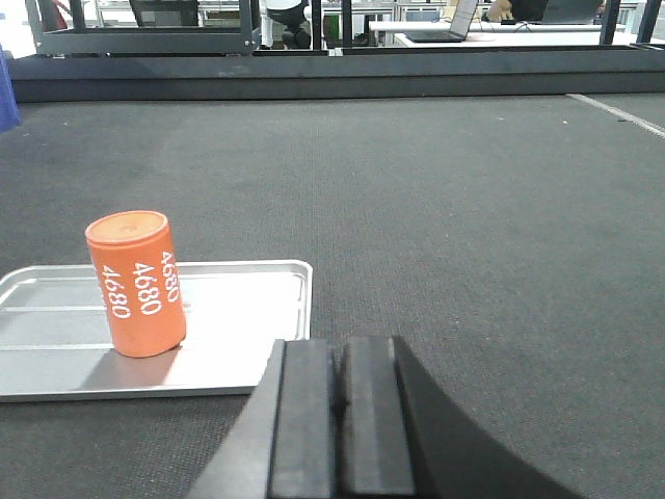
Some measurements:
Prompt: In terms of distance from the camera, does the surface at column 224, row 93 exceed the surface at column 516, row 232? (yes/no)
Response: Yes

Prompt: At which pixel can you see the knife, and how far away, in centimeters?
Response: Not in this picture

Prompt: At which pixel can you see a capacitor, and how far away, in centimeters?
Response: column 136, row 284, 29.9 centimetres

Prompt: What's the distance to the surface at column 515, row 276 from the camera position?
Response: 40.7 centimetres

